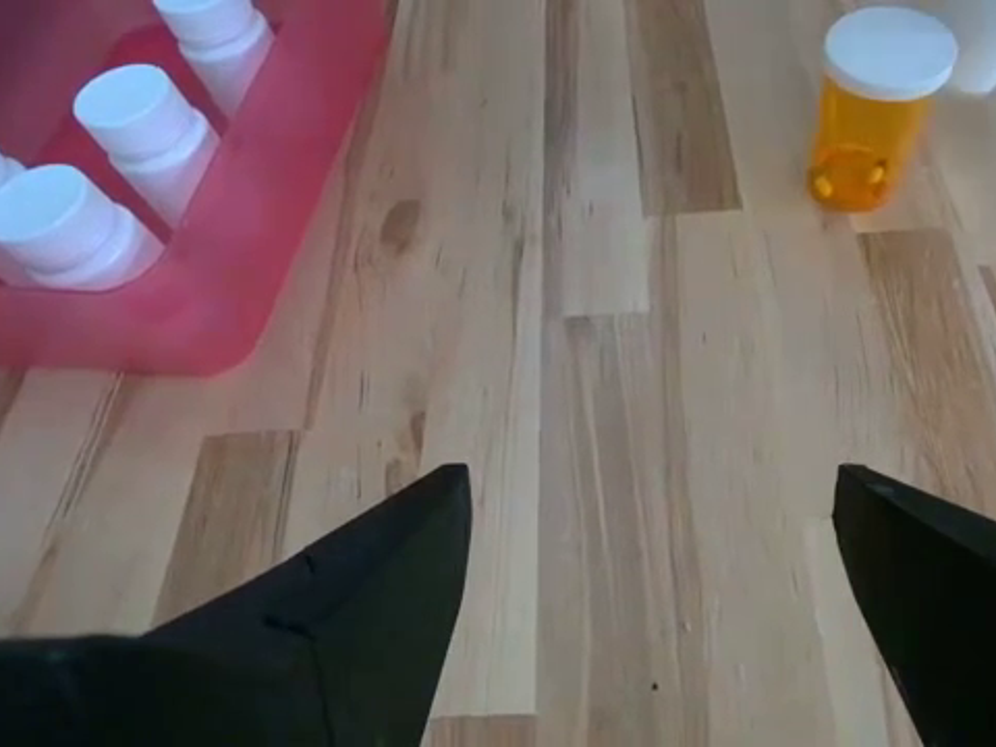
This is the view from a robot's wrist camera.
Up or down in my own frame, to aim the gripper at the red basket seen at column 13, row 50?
In gripper coordinates, the vertical direction toward the red basket seen at column 13, row 50 is up.
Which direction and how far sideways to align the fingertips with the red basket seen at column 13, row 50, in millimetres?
For the red basket seen at column 13, row 50: 318 millimetres to the left.
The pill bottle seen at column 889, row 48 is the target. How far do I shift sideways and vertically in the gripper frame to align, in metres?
To line the gripper up with the pill bottle seen at column 889, row 48 in its own frame, it should move 0.09 metres to the right and 0.08 metres up.
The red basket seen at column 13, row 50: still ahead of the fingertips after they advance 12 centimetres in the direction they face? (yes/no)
yes
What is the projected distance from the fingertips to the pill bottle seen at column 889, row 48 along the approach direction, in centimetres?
17 centimetres from the fingertips.
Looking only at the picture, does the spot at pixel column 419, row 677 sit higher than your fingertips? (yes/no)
No.
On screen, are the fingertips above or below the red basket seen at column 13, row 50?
The fingertips appear below the red basket seen at column 13, row 50 in the image.
